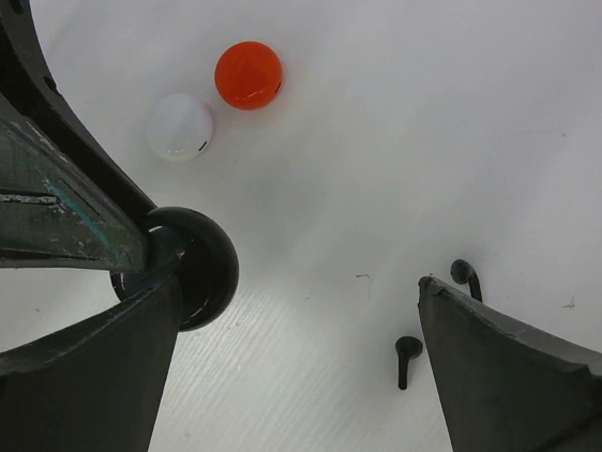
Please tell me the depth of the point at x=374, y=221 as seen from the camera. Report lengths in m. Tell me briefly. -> Somewhere near 0.278 m.
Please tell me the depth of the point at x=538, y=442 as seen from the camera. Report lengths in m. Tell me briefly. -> Somewhere near 0.073 m.
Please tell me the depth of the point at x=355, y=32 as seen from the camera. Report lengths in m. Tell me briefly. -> Somewhere near 0.305 m.
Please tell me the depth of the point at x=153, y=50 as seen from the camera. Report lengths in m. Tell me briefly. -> Somewhere near 0.334 m.
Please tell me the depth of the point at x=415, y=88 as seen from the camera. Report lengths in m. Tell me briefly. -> Somewhere near 0.289 m.
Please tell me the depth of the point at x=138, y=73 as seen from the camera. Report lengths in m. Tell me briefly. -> Somewhere near 0.333 m.
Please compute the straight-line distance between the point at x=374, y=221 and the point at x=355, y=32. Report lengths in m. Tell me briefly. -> Roughly 0.140 m.
